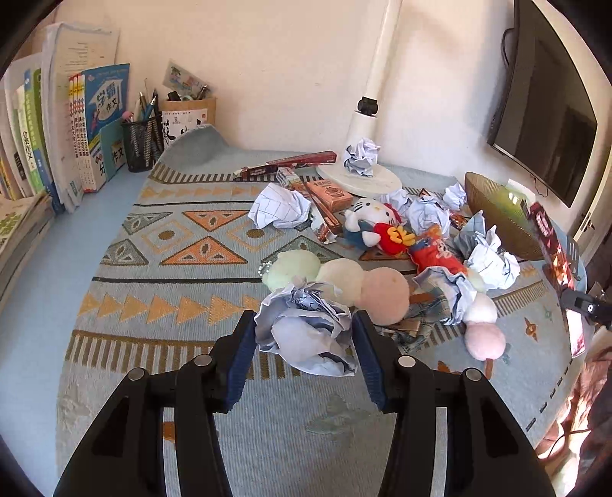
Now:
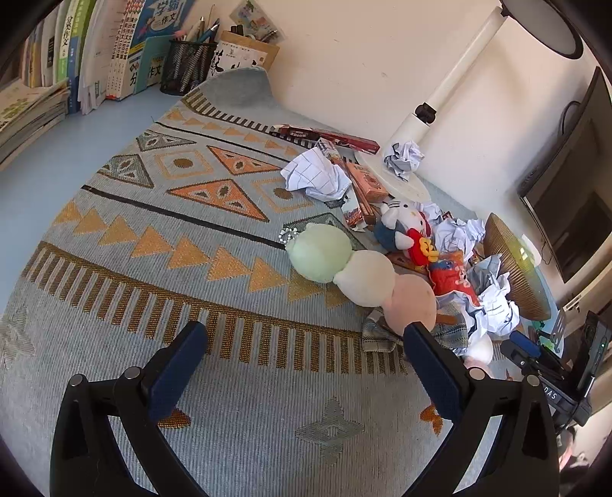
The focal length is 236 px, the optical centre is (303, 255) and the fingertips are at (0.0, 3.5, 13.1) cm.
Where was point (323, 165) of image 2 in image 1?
[281, 197]
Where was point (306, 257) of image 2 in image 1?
[278, 284]
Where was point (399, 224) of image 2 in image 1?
[364, 224]
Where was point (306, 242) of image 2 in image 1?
[275, 272]
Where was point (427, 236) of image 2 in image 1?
[399, 223]
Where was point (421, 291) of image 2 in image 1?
[387, 280]
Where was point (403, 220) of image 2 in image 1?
[368, 218]
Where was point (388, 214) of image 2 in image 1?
[348, 220]
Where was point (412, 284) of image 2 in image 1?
[378, 276]
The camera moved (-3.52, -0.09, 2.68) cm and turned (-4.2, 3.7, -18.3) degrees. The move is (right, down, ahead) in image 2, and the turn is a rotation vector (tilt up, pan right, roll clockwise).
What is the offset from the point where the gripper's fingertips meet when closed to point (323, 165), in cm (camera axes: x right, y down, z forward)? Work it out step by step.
Same point in image 1: (281, 197)
Lens distortion: small
Corrected for the turn = (281, 197) rotated by (4.2, -3.7, 18.3) degrees = (288, 172)
Shift in x = 288 - 323 = -35 px
Pixels from centre = 288 - 303 = -15 px
Depth = (focal length * move right - pixels from centre * move ahead) / shift = (236 * (-3.52) - (-15) * 2.68) / (-35) = (-830.72 - (-40.2)) / (-35) = -790.52 / (-35) = 22.6 cm
Right of the camera ≈ 2.0 cm
Down from the camera ≈ -9.1 cm
Offset = (right, down, depth) - fingertips = (2.0, -9.1, 22.6) - (0.0, 3.5, 13.1) = (2.0, -12.6, 9.5) cm
Between the fingers? no
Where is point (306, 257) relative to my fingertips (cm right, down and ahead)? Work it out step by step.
Same point in image 1: (278, 284)
Lens distortion: small
Corrected for the turn = (278, 284) rotated by (4.2, -3.7, 18.3) degrees = (258, 255)
Shift in x = 258 - 306 = -48 px
Pixels from centre = 258 - 303 = -45 px
Depth = (focal length * move right - pixels from centre * move ahead) / shift = (236 * (-3.52) - (-45) * 2.68) / (-48) = (-830.72 - (-120.6)) / (-48) = -710.12 / (-48) = 14.8 cm
Right of the camera = (x - centre x) * depth / focal length = (306 - 303) * 14.8 / 236 = 0.2 cm
Down from the camera = (y - centre y) * depth / focal length = (257 - 255) * 14.8 / 236 = 0.1 cm
Offset = (right, down, depth) - fingertips = (0.2, 0.1, 14.8) - (0.0, 3.5, 13.1) = (0.2, -3.4, 1.7) cm
Between the fingers? no
